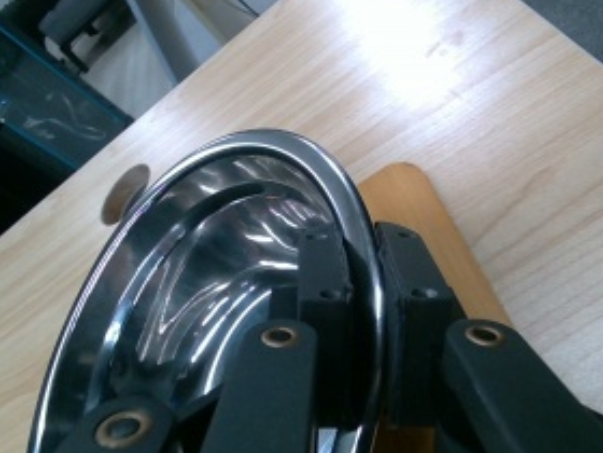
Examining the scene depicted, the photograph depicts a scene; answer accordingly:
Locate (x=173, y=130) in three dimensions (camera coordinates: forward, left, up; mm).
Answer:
(330, 89, 67)

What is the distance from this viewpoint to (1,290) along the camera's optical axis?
1.223 feet

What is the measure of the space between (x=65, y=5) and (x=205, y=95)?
286.7cm

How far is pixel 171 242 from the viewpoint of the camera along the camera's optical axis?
199mm

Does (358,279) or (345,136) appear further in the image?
(345,136)

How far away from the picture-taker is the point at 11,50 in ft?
5.294

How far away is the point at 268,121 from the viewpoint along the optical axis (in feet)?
0.863

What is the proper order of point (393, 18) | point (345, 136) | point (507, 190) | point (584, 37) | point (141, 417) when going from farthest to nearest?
point (584, 37) → point (393, 18) → point (345, 136) → point (507, 190) → point (141, 417)

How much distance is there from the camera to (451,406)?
0.237ft

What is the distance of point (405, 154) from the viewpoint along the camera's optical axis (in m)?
0.190

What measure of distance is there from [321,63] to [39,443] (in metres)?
0.217

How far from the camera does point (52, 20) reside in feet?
8.714

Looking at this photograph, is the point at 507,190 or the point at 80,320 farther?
the point at 80,320

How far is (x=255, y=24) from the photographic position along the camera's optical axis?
1.104 feet

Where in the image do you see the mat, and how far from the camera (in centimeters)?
[414, 197], 17.2 centimeters

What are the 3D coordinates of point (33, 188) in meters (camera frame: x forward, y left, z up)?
(1.345, 0.756, 0.106)

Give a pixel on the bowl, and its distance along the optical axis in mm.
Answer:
[207,268], 195 mm

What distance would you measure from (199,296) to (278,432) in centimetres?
14.5

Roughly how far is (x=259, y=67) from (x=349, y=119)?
10.5 cm
